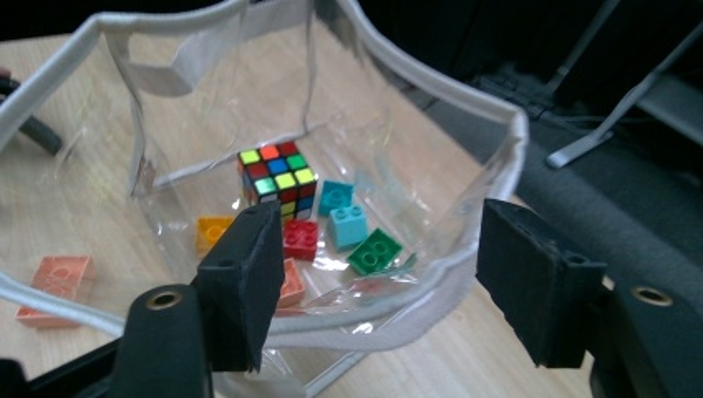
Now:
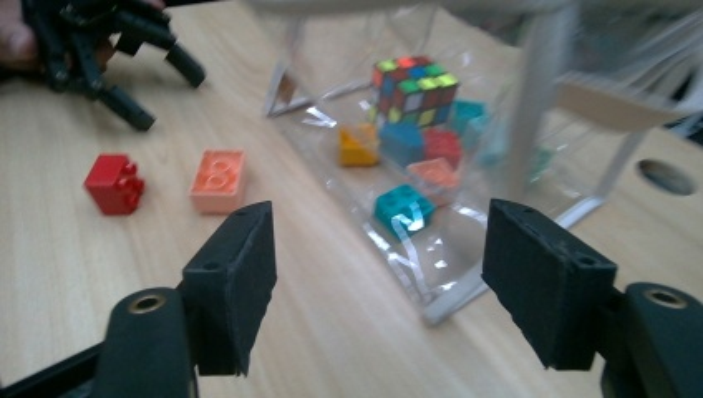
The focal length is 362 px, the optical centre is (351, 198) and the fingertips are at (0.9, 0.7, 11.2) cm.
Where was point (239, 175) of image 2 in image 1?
[81, 281]
